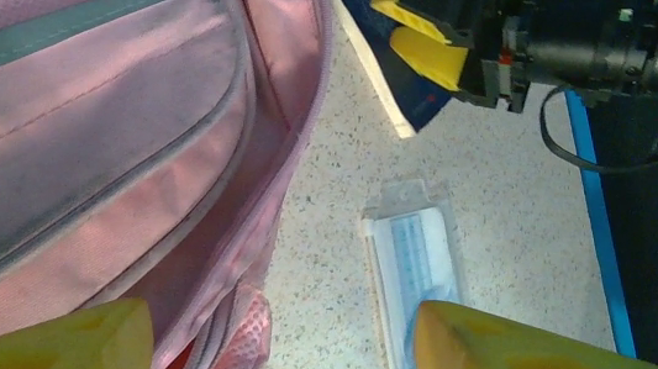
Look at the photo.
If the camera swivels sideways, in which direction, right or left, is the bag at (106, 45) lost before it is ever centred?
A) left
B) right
B
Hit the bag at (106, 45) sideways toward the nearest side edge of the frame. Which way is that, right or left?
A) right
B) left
B
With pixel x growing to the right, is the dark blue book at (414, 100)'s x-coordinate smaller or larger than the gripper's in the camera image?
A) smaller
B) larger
B
